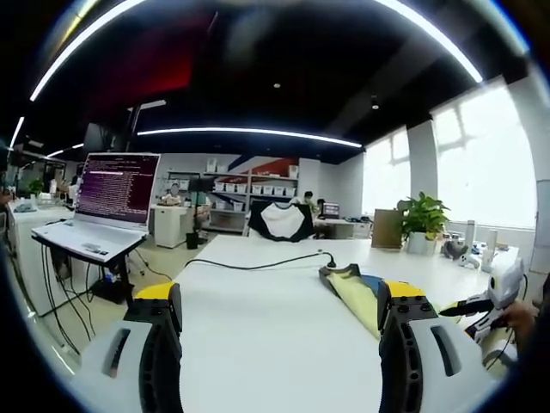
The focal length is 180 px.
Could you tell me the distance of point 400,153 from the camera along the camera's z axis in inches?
113.96

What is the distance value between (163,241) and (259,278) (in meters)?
3.161

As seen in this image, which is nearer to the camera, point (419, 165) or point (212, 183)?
point (419, 165)

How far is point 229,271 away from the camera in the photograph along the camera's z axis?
1.800ft

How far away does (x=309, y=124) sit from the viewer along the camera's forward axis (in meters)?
3.503

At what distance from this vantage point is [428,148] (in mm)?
2113

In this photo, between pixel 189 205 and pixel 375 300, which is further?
pixel 189 205

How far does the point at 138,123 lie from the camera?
2960mm

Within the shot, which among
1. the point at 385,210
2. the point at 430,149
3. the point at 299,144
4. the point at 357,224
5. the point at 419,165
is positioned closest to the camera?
the point at 385,210

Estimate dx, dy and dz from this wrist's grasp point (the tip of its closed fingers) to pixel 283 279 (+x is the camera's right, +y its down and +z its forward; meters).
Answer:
(0.008, 0.182, 0.406)

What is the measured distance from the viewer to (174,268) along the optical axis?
2073mm

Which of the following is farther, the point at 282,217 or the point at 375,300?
the point at 282,217

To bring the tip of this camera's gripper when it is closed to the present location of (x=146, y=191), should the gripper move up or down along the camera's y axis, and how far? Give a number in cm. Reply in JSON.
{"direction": "up", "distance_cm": 8.9}

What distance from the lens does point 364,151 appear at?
430.9 centimetres

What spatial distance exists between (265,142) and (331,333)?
16.825 feet

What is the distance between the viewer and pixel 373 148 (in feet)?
12.817

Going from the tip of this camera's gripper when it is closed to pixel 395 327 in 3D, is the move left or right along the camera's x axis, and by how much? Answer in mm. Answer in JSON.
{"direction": "right", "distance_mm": 54}

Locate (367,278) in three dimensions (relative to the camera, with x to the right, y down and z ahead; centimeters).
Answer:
(26.9, 23.1, 48.6)

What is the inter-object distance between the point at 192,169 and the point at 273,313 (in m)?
5.741

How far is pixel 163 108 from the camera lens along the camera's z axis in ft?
8.602

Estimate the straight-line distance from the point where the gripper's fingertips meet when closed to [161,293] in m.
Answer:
0.082

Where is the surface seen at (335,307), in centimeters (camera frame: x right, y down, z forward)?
(12.7, 24.1, 36.0)

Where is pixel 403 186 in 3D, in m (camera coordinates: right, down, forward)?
(2.292, -0.339, 2.827)

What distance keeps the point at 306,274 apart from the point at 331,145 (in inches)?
190.81

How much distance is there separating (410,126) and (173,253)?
4825 millimetres

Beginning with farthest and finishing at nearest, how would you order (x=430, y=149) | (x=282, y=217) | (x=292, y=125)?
(x=292, y=125)
(x=430, y=149)
(x=282, y=217)

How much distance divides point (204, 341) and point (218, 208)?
5.230m
